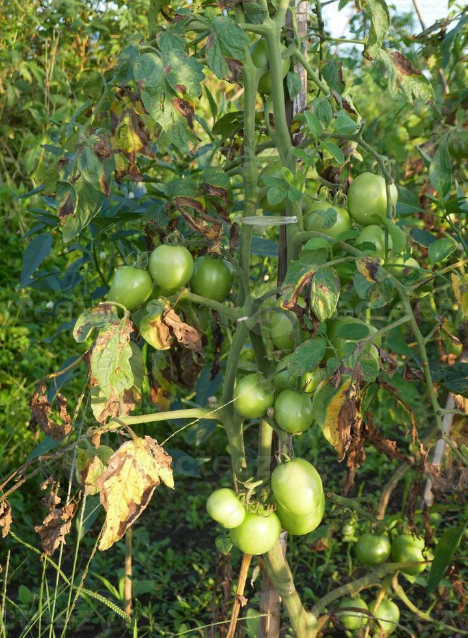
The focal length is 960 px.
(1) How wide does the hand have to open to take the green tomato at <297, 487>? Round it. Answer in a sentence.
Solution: I'd say 6 centimetres.
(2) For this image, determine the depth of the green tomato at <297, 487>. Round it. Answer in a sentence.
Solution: I'd say 107 centimetres.
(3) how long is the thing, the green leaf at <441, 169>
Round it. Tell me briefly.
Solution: Best guess, 7 centimetres.
